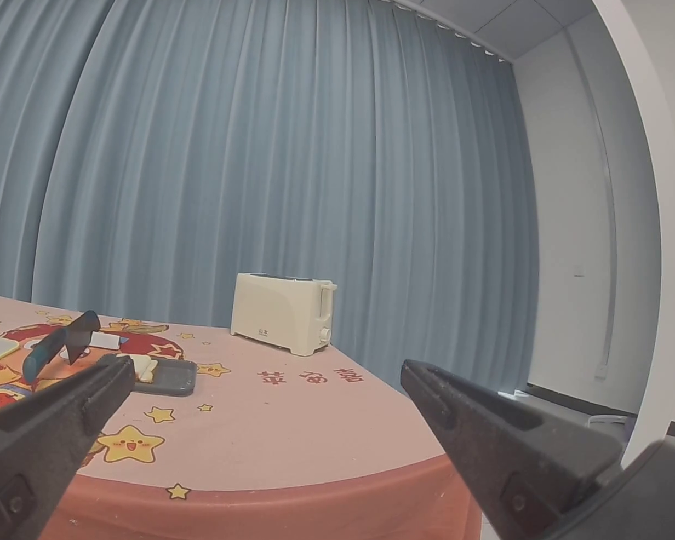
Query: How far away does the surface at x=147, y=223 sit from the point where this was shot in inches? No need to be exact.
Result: Its depth is about 40 inches.
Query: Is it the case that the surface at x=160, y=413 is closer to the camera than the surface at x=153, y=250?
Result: Yes
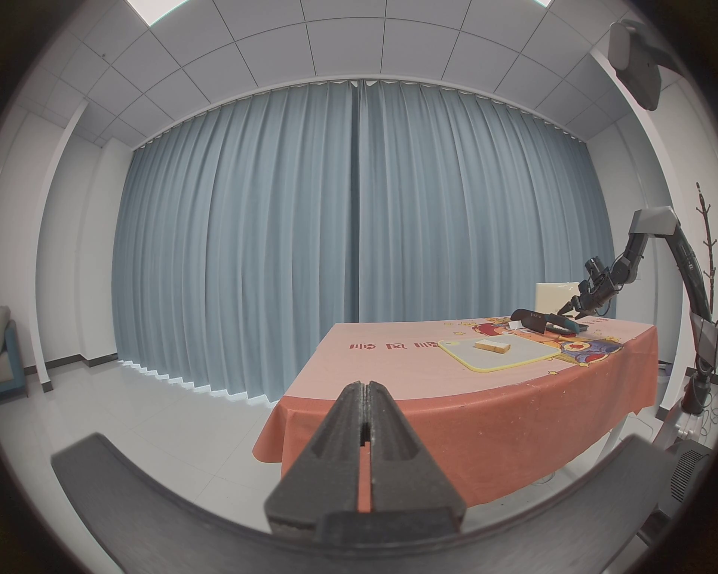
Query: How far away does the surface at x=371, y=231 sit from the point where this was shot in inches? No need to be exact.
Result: Its depth is about 50 inches.
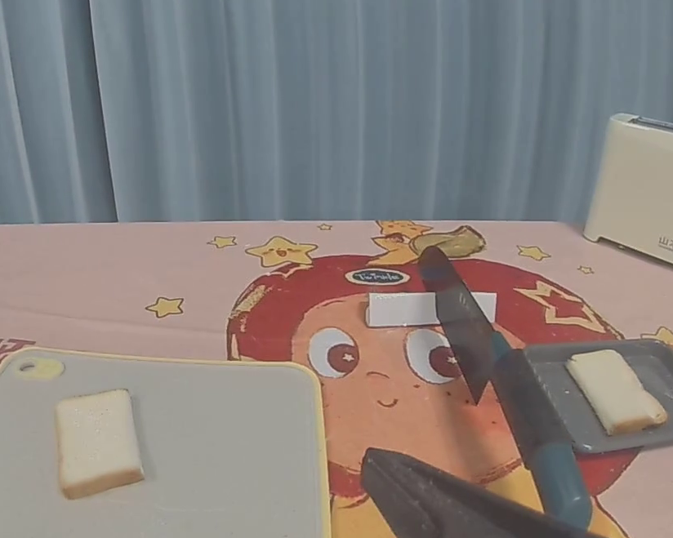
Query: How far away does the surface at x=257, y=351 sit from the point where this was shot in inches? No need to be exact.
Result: Its depth is about 13 inches.
